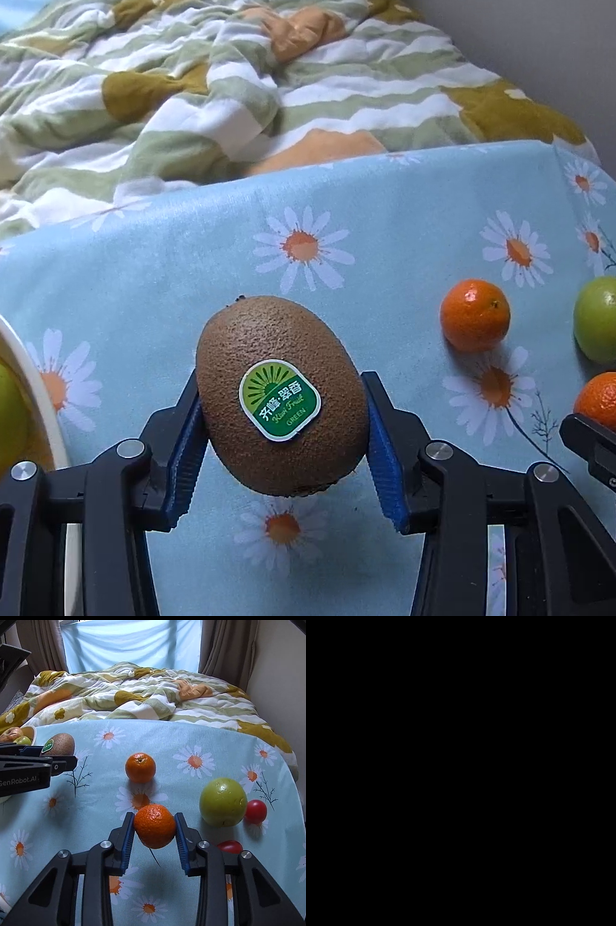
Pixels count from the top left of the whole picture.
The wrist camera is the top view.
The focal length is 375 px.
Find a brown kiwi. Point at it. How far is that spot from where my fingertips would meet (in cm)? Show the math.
Where the fingertips would meet: pixel (285, 382), depth: about 13.1 cm
Brown kiwi: pixel (282, 392), depth: about 9.2 cm
Ahead = object depth - fingertip depth = 9.2 - 13.1 = -3.9 cm
Right of the fingertips: about -0.1 cm
Down from the fingertips: about -0.7 cm
Straight-line distance = sqrt(ahead^2 + right^2 + down^2) = sqrt((-3.9)^2 + (-0.1)^2 + (-0.7)^2) = 4.0 cm
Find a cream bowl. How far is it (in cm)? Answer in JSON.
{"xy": [39, 391], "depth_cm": 11.8}
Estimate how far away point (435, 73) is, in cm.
58.3
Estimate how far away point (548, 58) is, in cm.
58.2
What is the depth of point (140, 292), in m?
0.18
